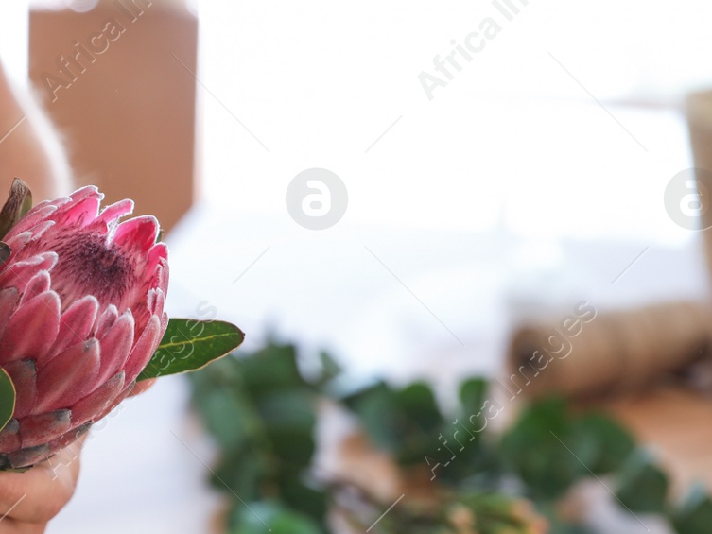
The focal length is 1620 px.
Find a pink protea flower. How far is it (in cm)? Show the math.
Location: (67, 318)
Edge pixels: (15, 464), (118, 201)
Size in the image = sqrt((118 - 15)**2 + (464 - 201)**2) = 282 px
Actual size ~ 8.9 cm
Depth = focal length * actual size / size in the image = 1620 * 8.9 / 282 = 51.1 cm
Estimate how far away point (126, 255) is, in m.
0.508
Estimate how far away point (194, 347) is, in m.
0.534
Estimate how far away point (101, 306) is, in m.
0.502
